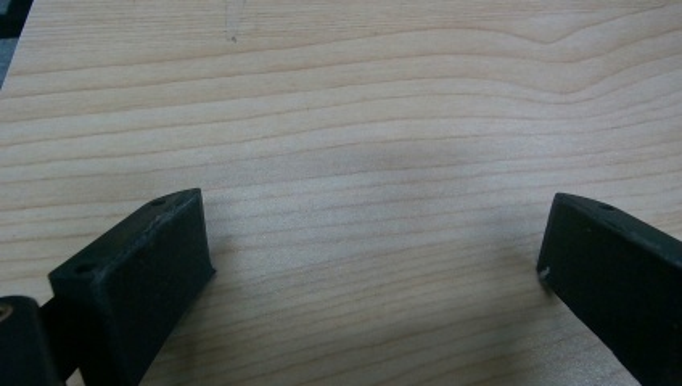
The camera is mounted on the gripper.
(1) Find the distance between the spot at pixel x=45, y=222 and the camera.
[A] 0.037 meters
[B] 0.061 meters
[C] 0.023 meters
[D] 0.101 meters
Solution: D
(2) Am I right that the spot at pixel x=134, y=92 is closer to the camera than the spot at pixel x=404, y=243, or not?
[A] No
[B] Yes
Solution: A
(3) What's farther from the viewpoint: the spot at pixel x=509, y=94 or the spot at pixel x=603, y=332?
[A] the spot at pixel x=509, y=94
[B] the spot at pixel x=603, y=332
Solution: A
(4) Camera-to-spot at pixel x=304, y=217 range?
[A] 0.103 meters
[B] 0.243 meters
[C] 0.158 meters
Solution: A
